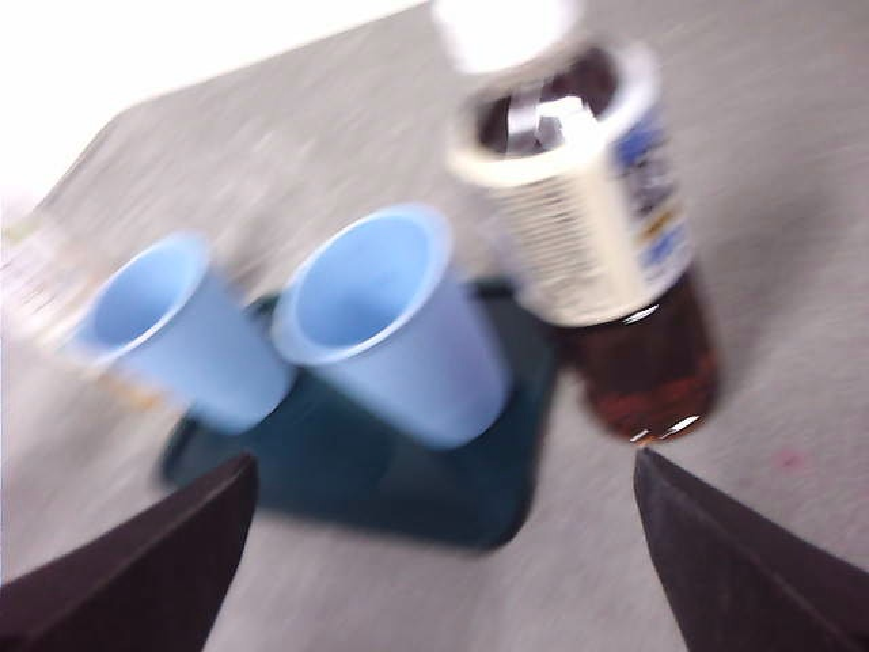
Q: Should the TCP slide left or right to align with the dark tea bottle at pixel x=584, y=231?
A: right
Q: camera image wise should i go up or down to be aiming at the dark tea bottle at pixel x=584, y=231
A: up
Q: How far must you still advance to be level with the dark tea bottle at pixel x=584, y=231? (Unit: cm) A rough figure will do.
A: approximately 7 centimetres
